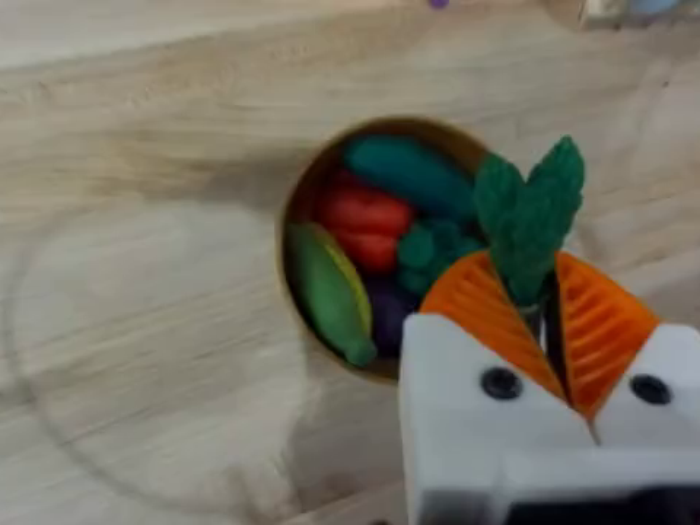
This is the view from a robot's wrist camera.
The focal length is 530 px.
Pixel (x=474, y=48) sits 15.8 in from the camera.
Straight-line distance, pixel (x=355, y=219) to pixel (x=680, y=311): 11.0 in.
Pixel (x=159, y=41) has a depth from the camera of 14.4 in.
Relative to the camera, pixel (x=347, y=423) sits at a depth of 13.8 in.
The distance from pixel (x=546, y=96) to pixel (x=8, y=155) is 14.6 in.
